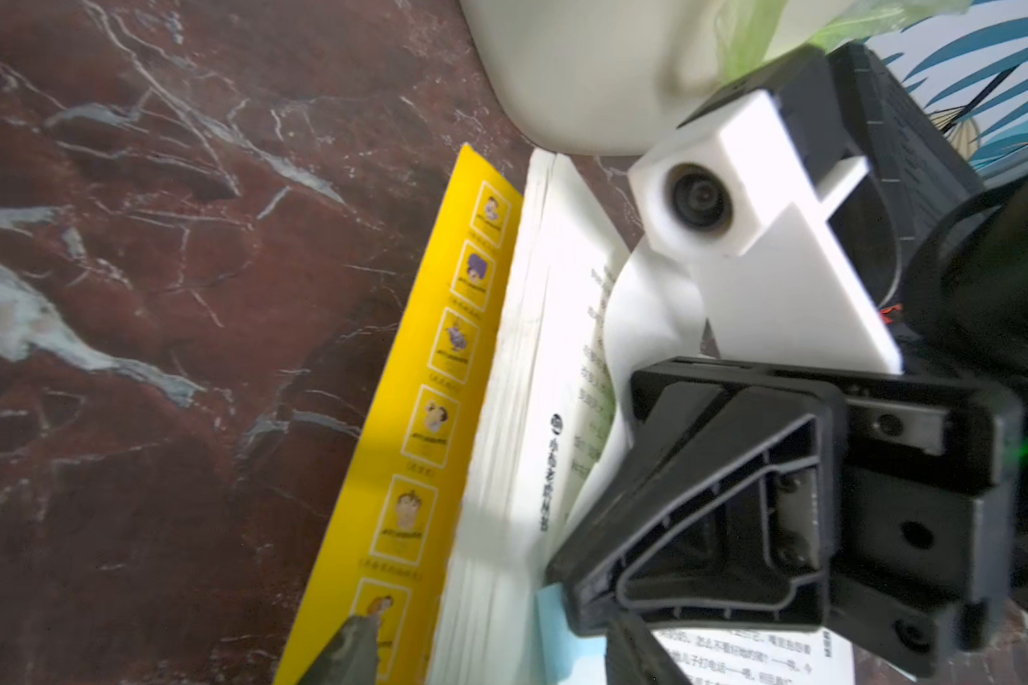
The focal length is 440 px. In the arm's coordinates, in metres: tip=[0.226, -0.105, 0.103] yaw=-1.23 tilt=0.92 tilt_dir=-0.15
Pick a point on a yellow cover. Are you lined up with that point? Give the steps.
Yellow cover: pixel (380, 568)
Spot straight below the gripper: (463, 622)
Error right in the picture ≈ -0.014 m
Error up in the picture ≈ 0.010 m
Picture right, in the arm's axes = (cos(yaw), sin(yaw)) = (cos(-1.23), sin(-1.23)) = (0.334, -0.942)
Picture up, in the arm's axes = (-sin(yaw), cos(yaw)) = (0.942, 0.334)
Move = error right · picture right + error up · picture up = -0.014 · (0.334, -0.942) + 0.010 · (0.942, 0.334) = (0.005, 0.017) m
Target = tip + move = (0.226, -0.105) + (0.005, 0.017) = (0.231, -0.088) m
Distance to move = √(0.005² + 0.017²) = 0.018 m
Lined up (within 0.02 m)? 0.018 < 0.02, so yes
